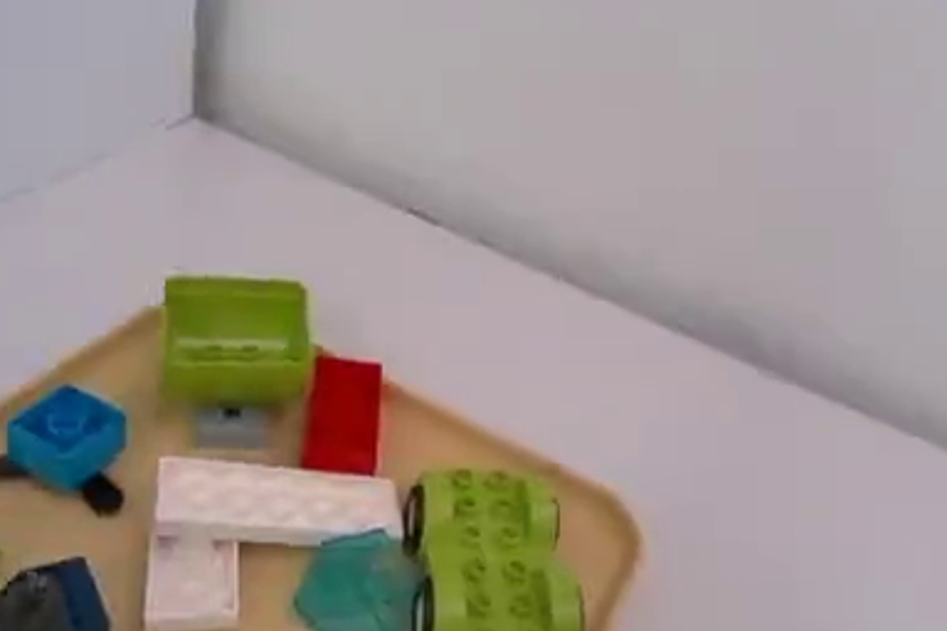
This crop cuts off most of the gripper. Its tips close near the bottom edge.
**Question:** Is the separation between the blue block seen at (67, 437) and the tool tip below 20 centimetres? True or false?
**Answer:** False.

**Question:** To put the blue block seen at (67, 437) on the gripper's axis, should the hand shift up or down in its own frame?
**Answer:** Down.

